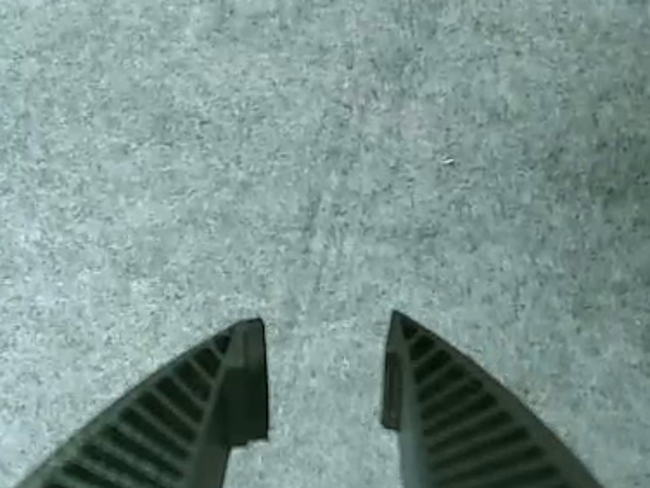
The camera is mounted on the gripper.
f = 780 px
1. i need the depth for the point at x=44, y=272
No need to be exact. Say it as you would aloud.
Twenty-six centimetres
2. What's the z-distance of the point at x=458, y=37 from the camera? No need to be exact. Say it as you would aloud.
Twenty-six centimetres
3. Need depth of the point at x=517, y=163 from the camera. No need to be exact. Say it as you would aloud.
Twenty-six centimetres
